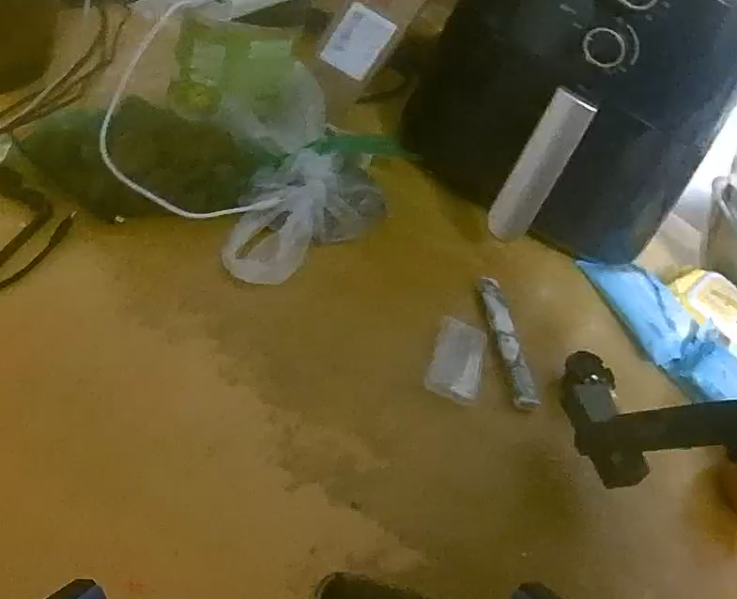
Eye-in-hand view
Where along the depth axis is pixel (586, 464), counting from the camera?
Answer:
About 432 millimeters
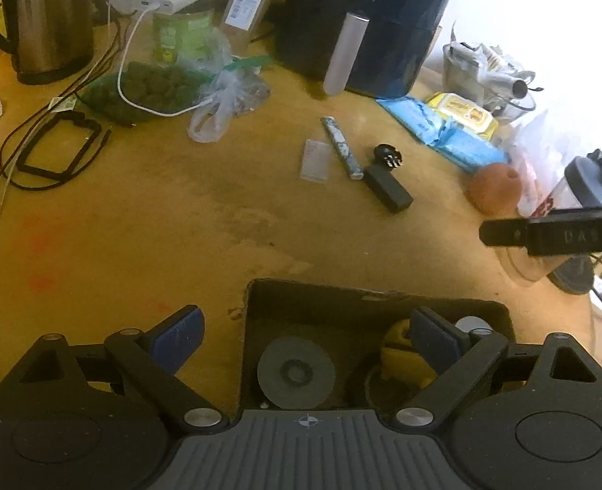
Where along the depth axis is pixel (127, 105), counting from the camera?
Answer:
About 383 millimeters
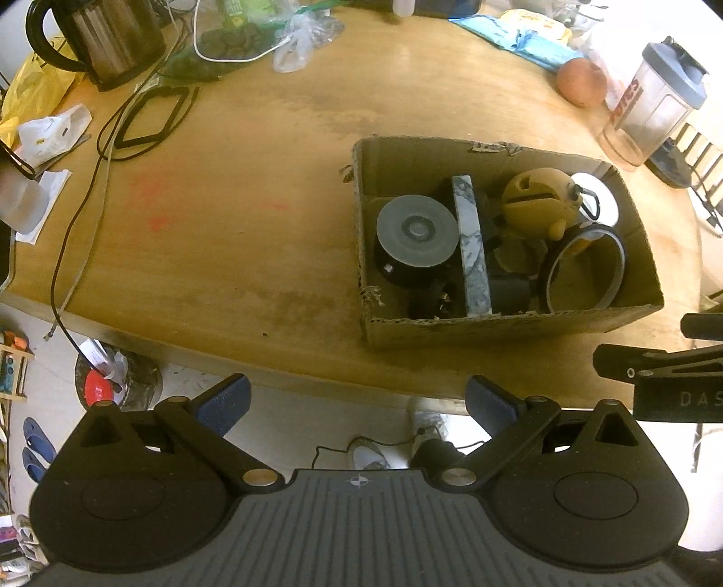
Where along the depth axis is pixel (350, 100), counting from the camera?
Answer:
About 324 millimeters
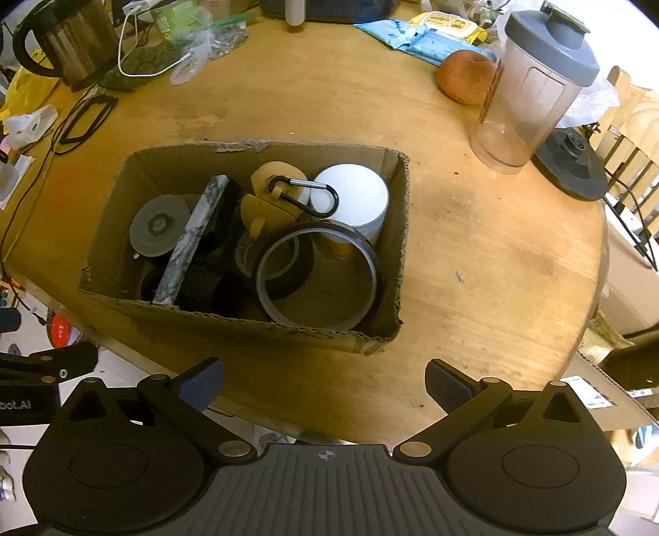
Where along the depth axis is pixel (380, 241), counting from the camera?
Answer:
About 216 millimeters
